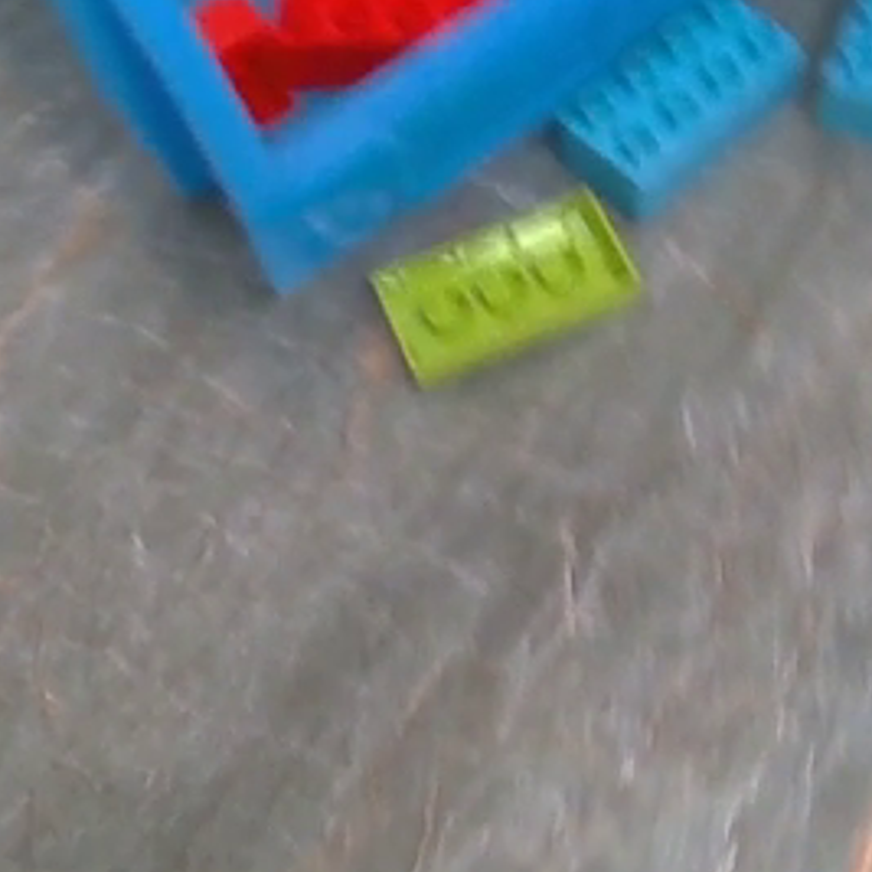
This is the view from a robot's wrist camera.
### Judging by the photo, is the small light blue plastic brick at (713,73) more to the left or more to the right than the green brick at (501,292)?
right

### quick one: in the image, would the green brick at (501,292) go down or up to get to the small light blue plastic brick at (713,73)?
up

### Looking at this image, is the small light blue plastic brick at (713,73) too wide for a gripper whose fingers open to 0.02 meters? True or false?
True.

